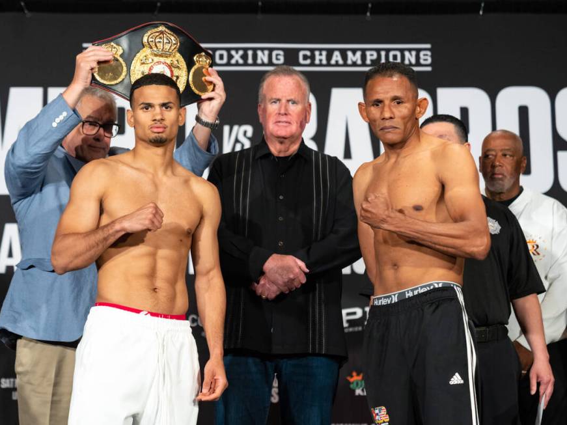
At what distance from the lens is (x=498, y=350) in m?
3.29

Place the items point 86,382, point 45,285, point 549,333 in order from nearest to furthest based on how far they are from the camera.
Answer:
1. point 86,382
2. point 45,285
3. point 549,333

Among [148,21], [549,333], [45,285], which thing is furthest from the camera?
[148,21]

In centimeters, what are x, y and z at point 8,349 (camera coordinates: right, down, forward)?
(-160, 80, 446)

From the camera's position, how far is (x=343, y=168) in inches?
137

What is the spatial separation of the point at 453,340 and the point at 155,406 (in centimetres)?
100

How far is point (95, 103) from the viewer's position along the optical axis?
3.42 metres

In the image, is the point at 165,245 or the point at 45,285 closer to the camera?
the point at 165,245

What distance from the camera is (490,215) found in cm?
351

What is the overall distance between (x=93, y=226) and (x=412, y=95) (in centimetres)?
125

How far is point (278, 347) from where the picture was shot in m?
3.14

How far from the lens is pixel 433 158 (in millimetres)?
2764

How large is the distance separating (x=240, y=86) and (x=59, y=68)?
113 centimetres

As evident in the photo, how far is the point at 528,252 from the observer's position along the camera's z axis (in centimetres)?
351

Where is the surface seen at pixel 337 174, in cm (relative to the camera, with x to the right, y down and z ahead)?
(24, -17, 345)

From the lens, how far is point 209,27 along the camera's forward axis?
4.79 meters

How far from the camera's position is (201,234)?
278 cm

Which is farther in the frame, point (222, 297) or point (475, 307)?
point (475, 307)

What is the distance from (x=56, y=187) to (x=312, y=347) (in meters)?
1.26

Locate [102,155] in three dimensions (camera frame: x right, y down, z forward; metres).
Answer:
(-0.81, -0.26, 3.45)

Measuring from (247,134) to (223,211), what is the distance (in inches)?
56.3

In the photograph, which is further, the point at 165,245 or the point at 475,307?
the point at 475,307

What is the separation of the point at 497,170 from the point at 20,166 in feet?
7.92
